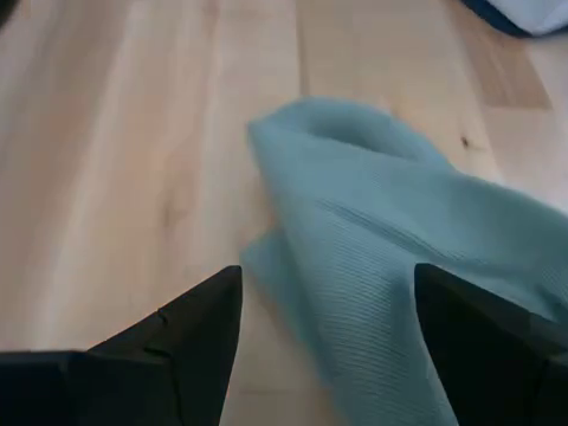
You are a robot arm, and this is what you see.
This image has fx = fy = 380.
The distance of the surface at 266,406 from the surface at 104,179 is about 11 cm.
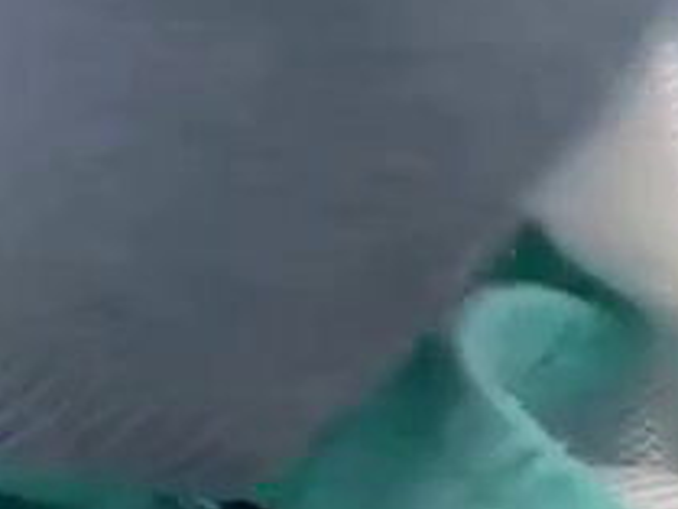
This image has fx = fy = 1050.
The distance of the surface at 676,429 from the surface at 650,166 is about 3 cm.
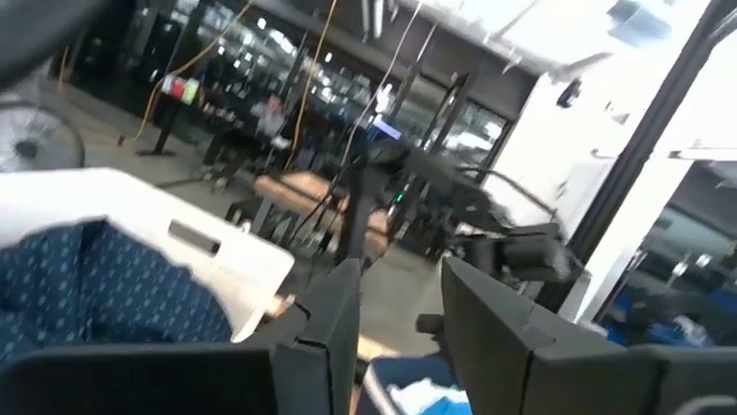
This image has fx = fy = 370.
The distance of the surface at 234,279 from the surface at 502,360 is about 51 cm.
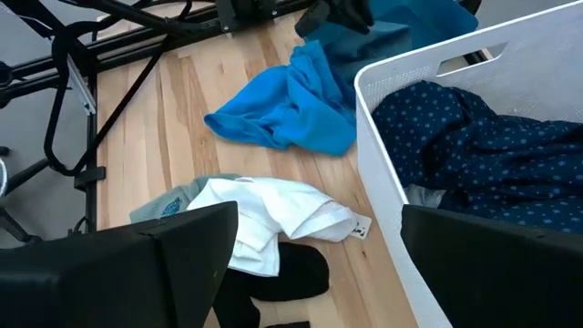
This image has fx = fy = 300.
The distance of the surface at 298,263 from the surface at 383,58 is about 40 cm.
